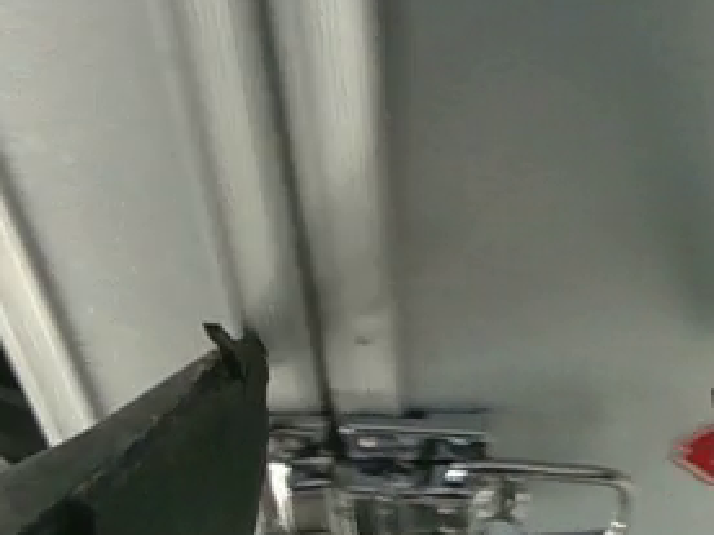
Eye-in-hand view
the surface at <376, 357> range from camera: 16.1 cm
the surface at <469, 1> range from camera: 11.6 cm
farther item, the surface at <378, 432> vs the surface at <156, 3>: the surface at <378, 432>
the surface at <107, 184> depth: 13.9 cm
